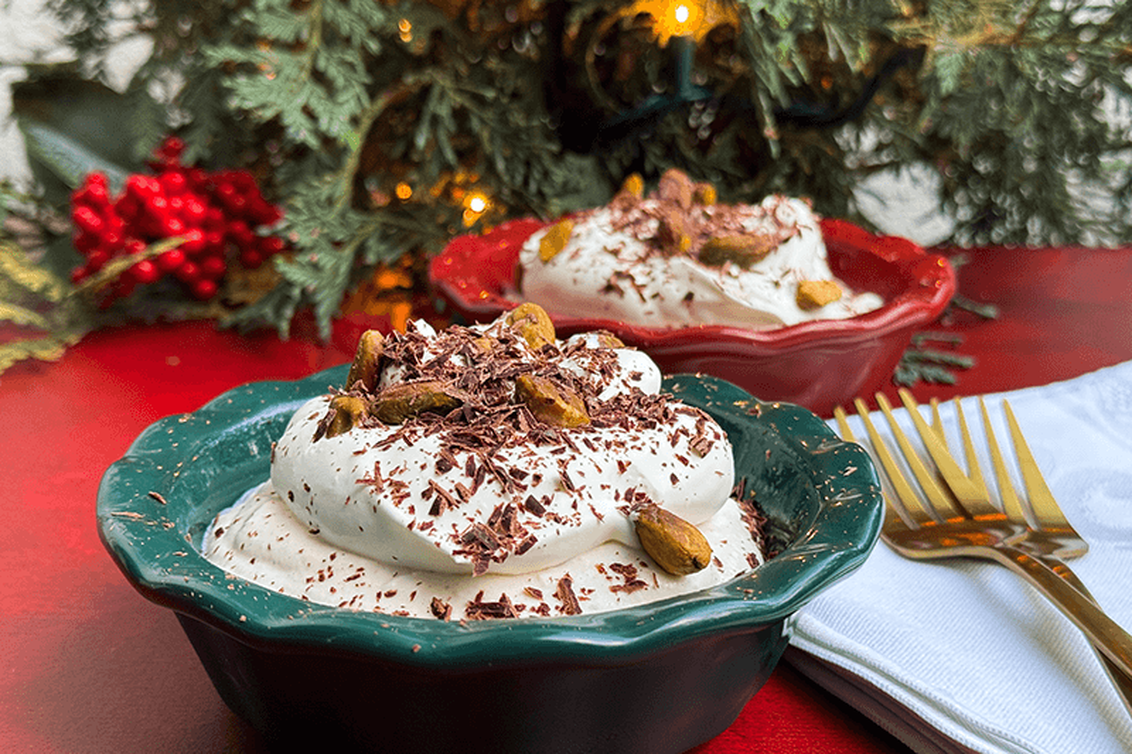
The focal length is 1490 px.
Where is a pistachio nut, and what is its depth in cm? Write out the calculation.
Pixel: (413, 401)
Endpoints: (370, 408), (457, 395)
Apparent size = √((457 - 370)² + (408 - 395)²) = 88 px
Physical size ≈ 1.9 cm
Depth = focal length · physical size / apparent size = 1490 · 1.9 / 88 = 32.2 cm
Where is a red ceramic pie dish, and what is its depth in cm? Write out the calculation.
Pixel: (743, 351)
Endpoints: (433, 287), (930, 321)
Apparent size = √((930 - 433)² + (321 - 287)²) = 498 px
Physical size ≈ 15.1 cm
Depth = focal length · physical size / apparent size = 1490 · 15.1 / 498 = 45.2 cm
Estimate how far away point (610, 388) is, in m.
0.345
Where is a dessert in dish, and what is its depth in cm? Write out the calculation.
Pixel: (493, 483)
Endpoints: (217, 517), (730, 474)
Apparent size = √((730 - 217)² + (517 - 474)²) = 515 px
Physical size ≈ 10.7 cm
Depth = focal length · physical size / apparent size = 1490 · 10.7 / 515 = 31.0 cm
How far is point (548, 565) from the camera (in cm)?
30.0
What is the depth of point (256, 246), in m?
0.590
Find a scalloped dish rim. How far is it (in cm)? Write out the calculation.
Pixel: (432, 642)
Endpoints: (104, 535), (868, 552)
Apparent size = √((868 - 104)² + (552 - 535)²) = 764 px
Physical size ≈ 14.4 cm
Depth = focal length · physical size / apparent size = 1490 · 14.4 / 764 = 28.1 cm
